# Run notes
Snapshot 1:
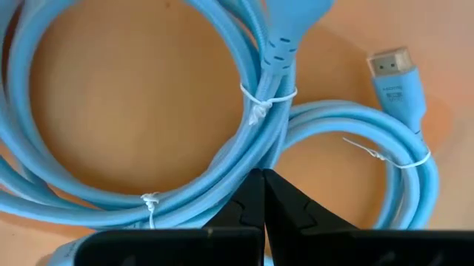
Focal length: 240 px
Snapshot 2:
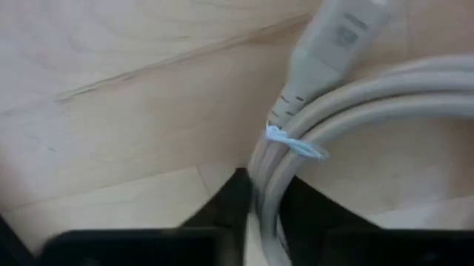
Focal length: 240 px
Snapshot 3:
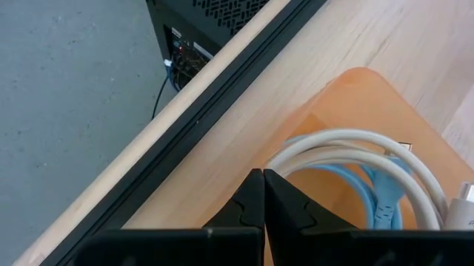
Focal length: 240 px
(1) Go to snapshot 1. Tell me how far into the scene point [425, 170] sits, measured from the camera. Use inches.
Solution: 4.9 inches
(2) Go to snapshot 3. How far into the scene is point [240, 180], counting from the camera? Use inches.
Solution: 6.7 inches
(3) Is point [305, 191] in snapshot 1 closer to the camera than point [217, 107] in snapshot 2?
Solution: no
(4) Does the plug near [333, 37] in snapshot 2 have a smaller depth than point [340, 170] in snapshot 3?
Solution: yes
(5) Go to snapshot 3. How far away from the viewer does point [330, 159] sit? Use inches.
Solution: 5.1 inches
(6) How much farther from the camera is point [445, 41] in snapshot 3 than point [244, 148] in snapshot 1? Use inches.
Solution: 4.6 inches
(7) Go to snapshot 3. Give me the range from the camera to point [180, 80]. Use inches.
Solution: 29.4 inches
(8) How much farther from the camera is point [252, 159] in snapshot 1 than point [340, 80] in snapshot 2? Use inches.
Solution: 0.8 inches
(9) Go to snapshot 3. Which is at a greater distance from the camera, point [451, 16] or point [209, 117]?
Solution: point [451, 16]
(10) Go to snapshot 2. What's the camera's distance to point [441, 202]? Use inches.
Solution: 3.8 inches
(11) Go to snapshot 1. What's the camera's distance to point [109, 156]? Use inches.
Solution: 4.8 inches
